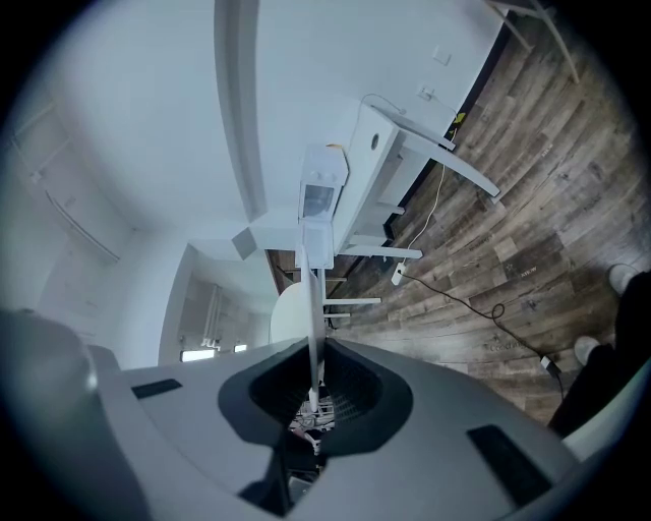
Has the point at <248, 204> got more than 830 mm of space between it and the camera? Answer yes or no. yes
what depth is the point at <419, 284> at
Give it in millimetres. 1174 mm
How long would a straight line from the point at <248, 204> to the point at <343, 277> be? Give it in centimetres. 223.1 cm
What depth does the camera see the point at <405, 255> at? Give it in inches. 45.3 in
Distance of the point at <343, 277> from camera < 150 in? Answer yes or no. yes
